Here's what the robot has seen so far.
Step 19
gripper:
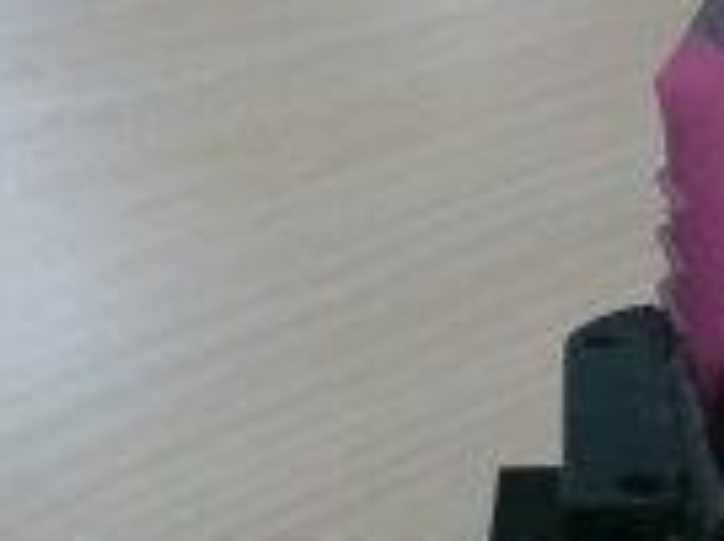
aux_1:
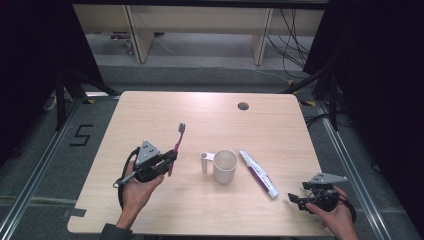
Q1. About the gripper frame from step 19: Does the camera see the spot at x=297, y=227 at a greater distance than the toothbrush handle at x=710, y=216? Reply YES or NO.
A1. YES.

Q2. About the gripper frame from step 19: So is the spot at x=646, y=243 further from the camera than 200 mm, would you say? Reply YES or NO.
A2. YES.

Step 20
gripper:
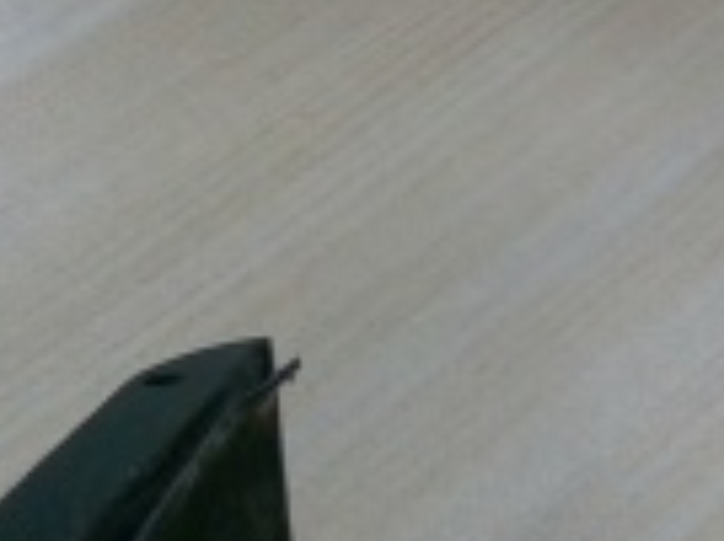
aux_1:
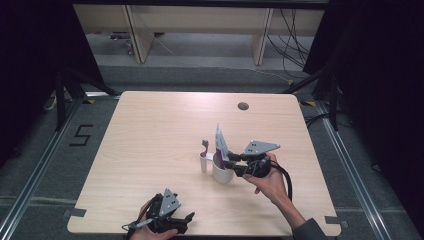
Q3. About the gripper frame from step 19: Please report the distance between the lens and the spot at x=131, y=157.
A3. 373 mm.

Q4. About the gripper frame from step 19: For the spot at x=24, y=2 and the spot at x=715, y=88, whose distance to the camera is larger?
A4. The spot at x=24, y=2.

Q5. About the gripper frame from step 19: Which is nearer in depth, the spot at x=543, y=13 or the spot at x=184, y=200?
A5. The spot at x=184, y=200.

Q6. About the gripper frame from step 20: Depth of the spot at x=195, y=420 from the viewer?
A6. 86 mm.

